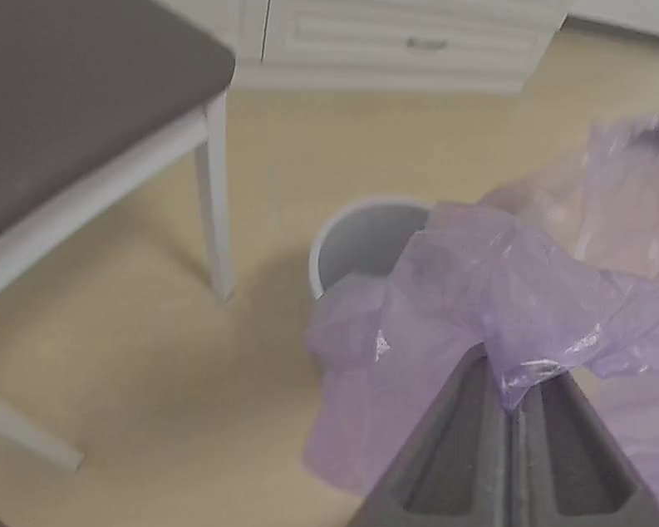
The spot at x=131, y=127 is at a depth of 13 inches.
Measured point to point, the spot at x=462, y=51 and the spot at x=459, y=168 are 13 inches apart.
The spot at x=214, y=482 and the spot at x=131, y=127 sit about 18 inches from each other.
